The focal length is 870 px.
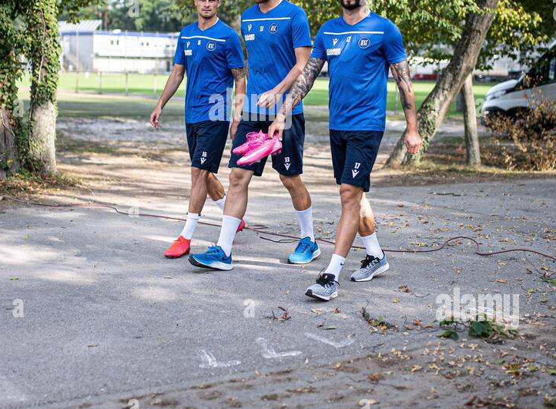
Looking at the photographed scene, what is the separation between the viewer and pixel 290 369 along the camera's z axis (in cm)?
460

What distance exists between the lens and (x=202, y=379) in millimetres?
4440

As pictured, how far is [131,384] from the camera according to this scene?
4.35m

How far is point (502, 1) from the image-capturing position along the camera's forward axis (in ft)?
51.9

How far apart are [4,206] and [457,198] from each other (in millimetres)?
5676

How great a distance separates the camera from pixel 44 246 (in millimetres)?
7665

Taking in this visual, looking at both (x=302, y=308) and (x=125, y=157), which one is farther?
(x=125, y=157)

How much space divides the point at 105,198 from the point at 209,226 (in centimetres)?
238

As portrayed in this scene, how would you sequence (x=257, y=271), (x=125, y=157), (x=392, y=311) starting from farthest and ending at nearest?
1. (x=125, y=157)
2. (x=257, y=271)
3. (x=392, y=311)

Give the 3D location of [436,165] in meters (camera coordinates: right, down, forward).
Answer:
(2.82, -0.69, 15.52)

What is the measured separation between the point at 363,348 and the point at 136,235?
3.80 meters

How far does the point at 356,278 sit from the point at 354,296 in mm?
424

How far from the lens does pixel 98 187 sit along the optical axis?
39.0 ft

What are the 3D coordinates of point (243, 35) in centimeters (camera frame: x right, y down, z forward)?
(-28, -138, 696)

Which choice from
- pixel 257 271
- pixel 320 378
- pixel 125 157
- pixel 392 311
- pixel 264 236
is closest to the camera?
pixel 320 378

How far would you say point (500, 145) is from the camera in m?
17.4

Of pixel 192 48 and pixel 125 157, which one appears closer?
pixel 192 48

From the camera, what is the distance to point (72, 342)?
502cm

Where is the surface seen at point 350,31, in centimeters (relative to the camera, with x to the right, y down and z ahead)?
(53, -126, 624)

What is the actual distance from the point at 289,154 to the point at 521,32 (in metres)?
11.3

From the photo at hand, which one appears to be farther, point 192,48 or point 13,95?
point 13,95

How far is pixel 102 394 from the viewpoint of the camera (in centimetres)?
420

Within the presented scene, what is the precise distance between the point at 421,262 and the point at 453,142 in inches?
619
